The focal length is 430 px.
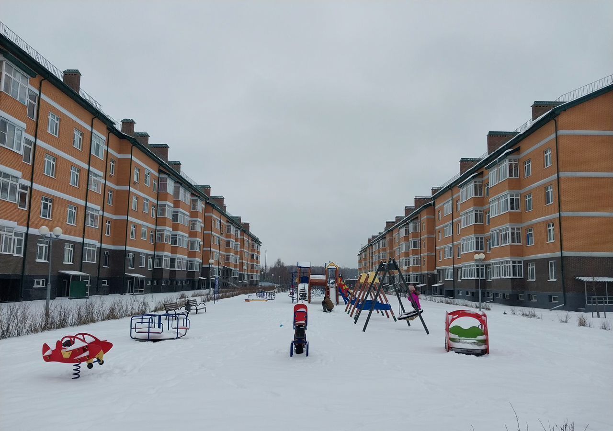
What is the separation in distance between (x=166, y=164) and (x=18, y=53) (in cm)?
2209

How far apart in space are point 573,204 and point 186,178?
4049 centimetres

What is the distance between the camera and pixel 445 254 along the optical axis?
48500 mm

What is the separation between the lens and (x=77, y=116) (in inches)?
1169

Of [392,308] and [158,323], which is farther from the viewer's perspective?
[392,308]

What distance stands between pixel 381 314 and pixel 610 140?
17.8m

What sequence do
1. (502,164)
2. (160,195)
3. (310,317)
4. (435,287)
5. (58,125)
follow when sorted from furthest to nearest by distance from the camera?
(435,287), (160,195), (502,164), (58,125), (310,317)

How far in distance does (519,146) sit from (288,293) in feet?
118

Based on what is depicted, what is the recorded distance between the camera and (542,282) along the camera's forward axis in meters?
27.6

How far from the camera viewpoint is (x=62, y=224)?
27.9 meters

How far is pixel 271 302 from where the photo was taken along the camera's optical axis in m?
35.8

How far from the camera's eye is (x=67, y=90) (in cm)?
2756

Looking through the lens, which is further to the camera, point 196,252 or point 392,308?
point 196,252

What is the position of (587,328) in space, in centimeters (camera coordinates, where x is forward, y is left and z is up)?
(1634, -1063, -427)

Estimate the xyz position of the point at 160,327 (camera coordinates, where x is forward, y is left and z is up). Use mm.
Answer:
(14883, 5041, -3853)

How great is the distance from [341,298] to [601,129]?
2901cm

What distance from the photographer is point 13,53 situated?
22688 millimetres

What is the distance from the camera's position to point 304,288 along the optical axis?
138 ft

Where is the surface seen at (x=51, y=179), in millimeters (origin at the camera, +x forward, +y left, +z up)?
(26578, 15720, 2195)

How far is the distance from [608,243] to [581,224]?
1893 millimetres

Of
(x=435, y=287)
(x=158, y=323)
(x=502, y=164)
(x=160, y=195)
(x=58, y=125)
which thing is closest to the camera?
(x=158, y=323)

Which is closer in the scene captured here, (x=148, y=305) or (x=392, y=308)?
(x=148, y=305)

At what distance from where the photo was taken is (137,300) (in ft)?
87.6
